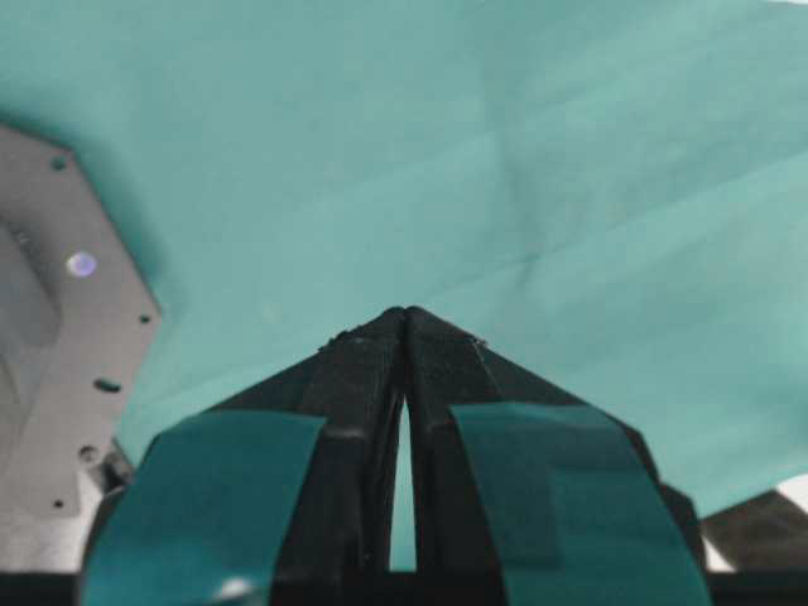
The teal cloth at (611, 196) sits 433 millimeters from the camera.
